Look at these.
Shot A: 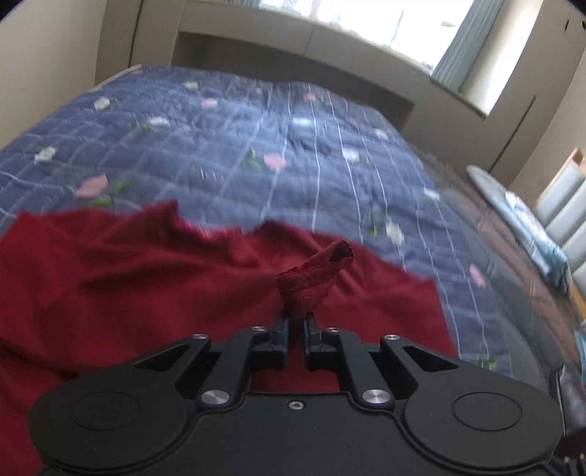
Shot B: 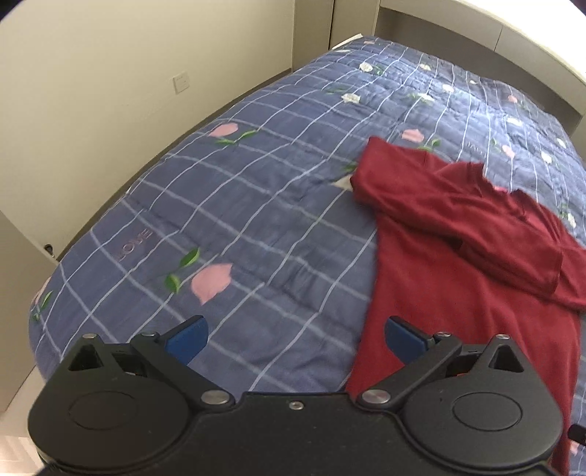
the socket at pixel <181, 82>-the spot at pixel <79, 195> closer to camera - The spot at pixel <79, 195>.
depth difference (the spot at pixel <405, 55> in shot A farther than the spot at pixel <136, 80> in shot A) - 86.9 cm.
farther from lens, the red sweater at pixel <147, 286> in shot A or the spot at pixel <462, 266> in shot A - The spot at pixel <462, 266> in shot A.
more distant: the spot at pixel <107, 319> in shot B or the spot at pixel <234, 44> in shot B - The spot at pixel <234, 44> in shot B.
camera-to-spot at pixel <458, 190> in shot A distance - 84.7 cm.
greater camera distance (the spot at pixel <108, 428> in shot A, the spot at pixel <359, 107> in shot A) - The spot at pixel <359, 107> in shot A.
